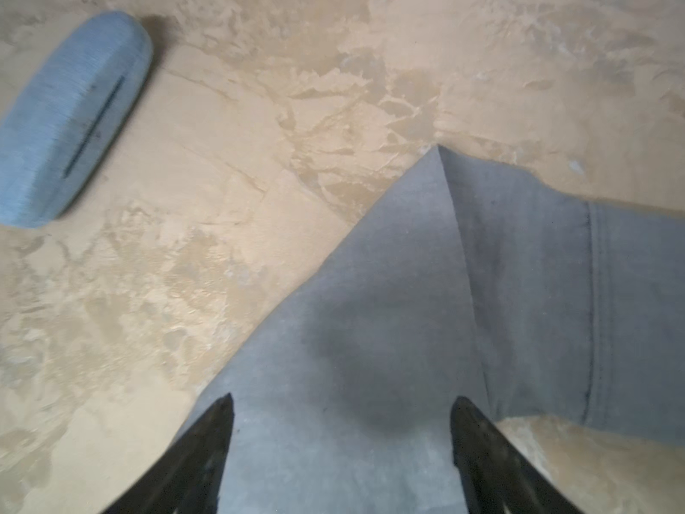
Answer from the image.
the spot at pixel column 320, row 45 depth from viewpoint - 199 millimeters
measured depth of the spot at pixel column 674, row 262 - 130 millimeters
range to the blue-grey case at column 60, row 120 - 183 millimeters
